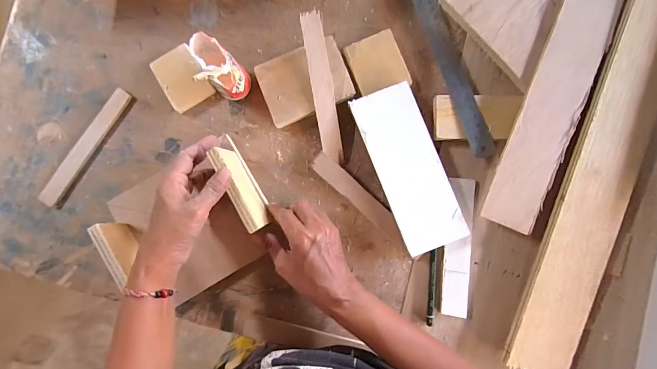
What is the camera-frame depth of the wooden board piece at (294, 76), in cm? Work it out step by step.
Opposite edges: (264, 98), (345, 64)
Real span across the line of sight ≈ 10.4 cm
Span in pixels = sqrt((345 - 264)^2 + (98 - 64)^2) = 88 px
Focal length ≈ 330 px
Depth = focal length * real span / span in pixels = 330 * 10.4 / 88 = 39.0 cm
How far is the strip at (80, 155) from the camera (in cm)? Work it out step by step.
Opposite edges: (125, 90), (45, 205)
Real span across the line of sight ≈ 17.4 cm
Span in pixels = sqrt((125 - 45)^2 + (205 - 90)^2) = 140 px
Depth = focal length * real span / span in pixels = 330 * 17.4 / 140 = 41.0 cm
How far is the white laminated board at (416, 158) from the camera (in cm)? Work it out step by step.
Opposite edges: (377, 90), (441, 246)
Real span across the line of sight ≈ 19.0 cm
Span in pixels = sqrt((441 - 377)^2 + (246 - 90)^2) = 169 px
Depth = focal length * real span / span in pixels = 330 * 19.0 / 169 = 37.1 cm
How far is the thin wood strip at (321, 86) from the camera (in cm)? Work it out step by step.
Opposite edges: (310, 11), (335, 163)
Real span across the line of sight ≈ 17.6 cm
Span in pixels = sqrt((335 - 310)^2 + (163 - 11)^2) = 154 px
Depth = focal length * real span / span in pixels = 330 * 17.6 / 154 = 37.7 cm
